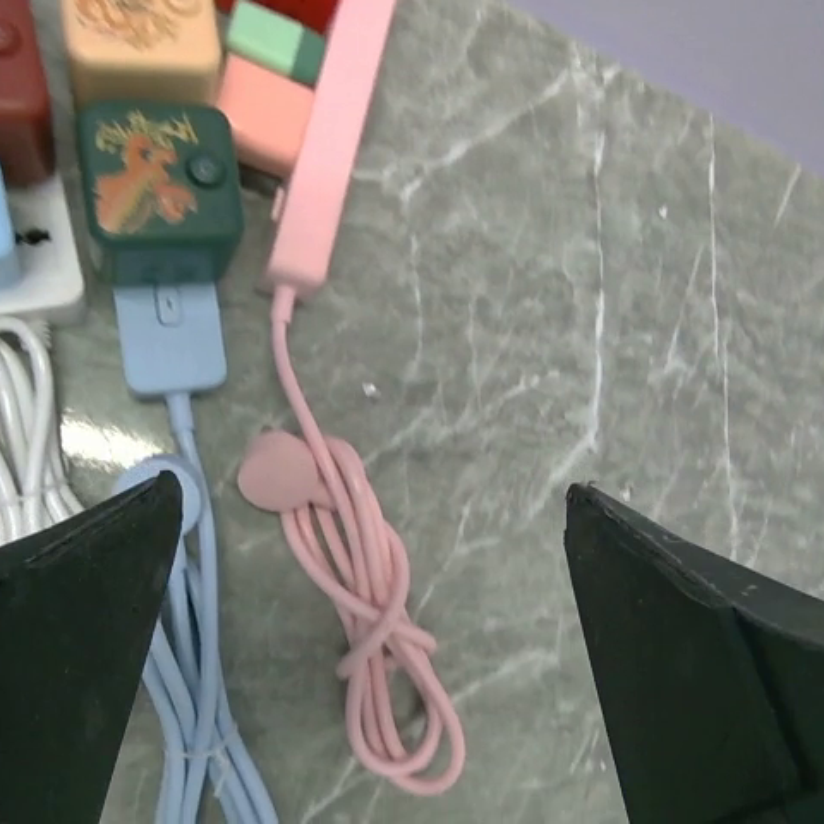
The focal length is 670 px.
[request] Which side, left or right, should the arm veer to deliberately nudge the green plug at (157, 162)?
[reply] left
[request] Tap the pink power strip on its side nearest the green plug. Does it scoot right or left as the camera sees it?
[reply] right
